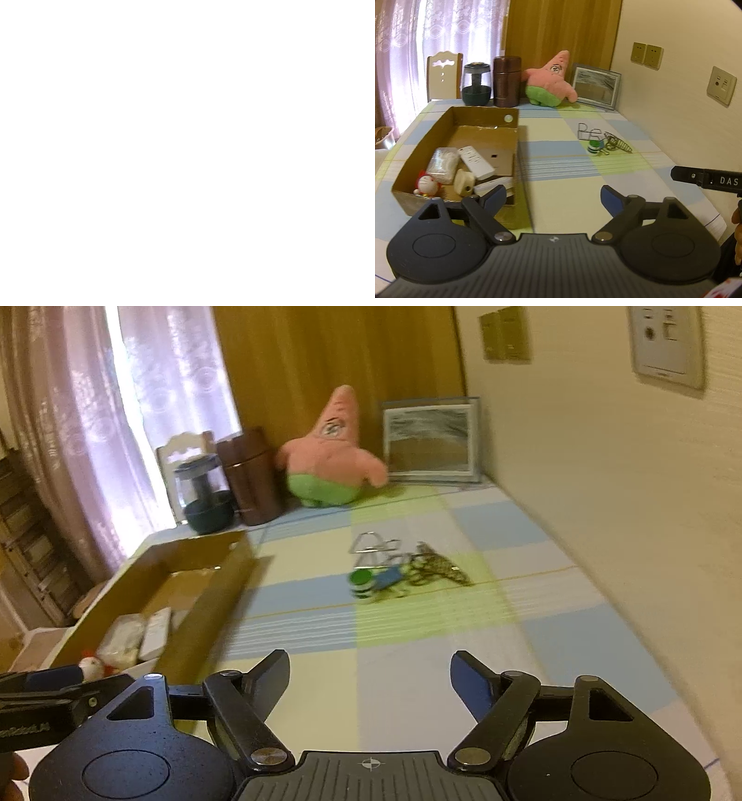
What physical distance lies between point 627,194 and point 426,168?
17.30 inches

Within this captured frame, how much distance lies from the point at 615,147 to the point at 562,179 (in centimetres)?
21.9

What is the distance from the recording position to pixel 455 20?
3.182 ft

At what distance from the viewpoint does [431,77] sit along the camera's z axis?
105.0cm

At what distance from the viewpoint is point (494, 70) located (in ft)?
1.87

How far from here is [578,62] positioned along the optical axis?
70.8 cm

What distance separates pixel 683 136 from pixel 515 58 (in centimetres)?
63.3

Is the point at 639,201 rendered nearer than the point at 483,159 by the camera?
Yes

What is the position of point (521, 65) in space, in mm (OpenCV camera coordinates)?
(-134, -332, 653)

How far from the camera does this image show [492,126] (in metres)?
0.49

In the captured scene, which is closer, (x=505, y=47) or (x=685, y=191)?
(x=685, y=191)

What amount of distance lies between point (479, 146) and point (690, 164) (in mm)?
607

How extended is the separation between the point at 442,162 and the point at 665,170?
0.56 metres

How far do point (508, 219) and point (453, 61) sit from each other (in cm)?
124.3

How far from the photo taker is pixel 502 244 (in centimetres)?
5.5

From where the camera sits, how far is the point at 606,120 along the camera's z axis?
0.64 m

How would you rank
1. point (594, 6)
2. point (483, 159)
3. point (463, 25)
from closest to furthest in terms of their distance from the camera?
point (483, 159) → point (594, 6) → point (463, 25)

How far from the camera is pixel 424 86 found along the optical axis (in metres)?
1.17

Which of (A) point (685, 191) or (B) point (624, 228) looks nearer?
(B) point (624, 228)

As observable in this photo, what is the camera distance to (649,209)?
0.08 m

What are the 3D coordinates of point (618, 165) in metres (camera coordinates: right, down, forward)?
(0.164, 0.052, 0.415)

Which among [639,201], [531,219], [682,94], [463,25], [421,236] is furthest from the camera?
[463,25]

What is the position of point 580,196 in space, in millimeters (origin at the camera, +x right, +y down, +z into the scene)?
(51, 98, 321)
